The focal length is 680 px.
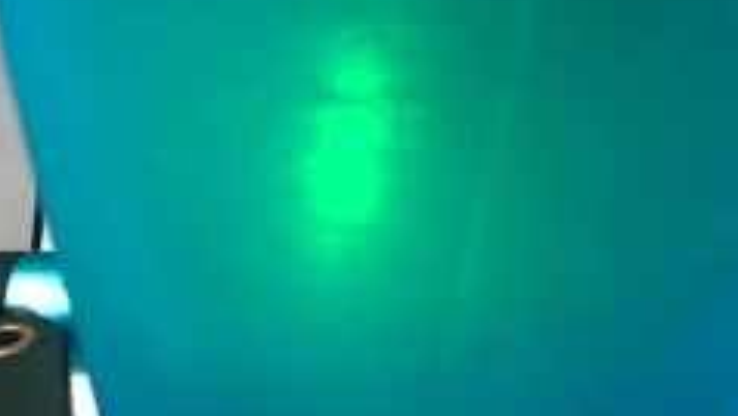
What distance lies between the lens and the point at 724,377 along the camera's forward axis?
6.5 cm

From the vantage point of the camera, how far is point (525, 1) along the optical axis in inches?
1.62

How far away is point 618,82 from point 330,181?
2.0 cm

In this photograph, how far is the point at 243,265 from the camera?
0.170ft

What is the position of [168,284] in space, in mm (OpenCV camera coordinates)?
(-17, 6, 54)

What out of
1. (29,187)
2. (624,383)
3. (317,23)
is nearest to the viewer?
(317,23)

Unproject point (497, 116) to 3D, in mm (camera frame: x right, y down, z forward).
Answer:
(8, -6, 45)

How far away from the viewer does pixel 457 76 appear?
1.71 inches

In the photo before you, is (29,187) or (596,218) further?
(29,187)

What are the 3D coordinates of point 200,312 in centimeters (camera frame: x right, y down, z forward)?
(-1.4, 0.9, 5.5)

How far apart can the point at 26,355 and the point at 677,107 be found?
0.065 meters

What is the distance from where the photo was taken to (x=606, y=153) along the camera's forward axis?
0.157ft

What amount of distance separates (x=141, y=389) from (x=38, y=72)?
0.109 feet

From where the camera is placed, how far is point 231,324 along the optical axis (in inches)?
2.18

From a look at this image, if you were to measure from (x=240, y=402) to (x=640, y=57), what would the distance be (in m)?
0.043

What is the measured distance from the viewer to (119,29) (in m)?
0.041

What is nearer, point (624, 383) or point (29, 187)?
point (624, 383)

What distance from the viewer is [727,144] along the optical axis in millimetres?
49

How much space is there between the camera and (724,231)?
0.176 ft

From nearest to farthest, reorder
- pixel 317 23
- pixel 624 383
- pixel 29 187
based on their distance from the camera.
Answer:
pixel 317 23 → pixel 624 383 → pixel 29 187

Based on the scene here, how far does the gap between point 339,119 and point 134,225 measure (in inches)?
0.75
